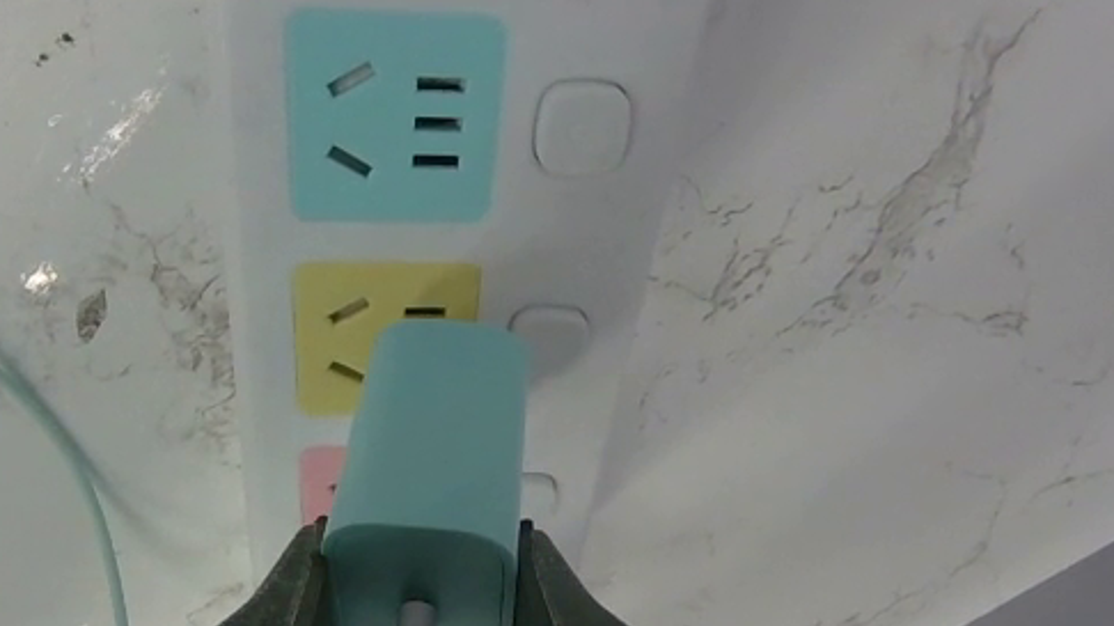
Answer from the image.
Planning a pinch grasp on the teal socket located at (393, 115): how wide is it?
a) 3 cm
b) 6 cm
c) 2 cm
a

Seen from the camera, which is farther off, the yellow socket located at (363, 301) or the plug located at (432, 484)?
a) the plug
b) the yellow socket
b

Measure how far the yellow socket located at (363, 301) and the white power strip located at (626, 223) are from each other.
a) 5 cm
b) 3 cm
a

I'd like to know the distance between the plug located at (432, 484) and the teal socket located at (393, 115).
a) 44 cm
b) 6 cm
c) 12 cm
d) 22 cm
b

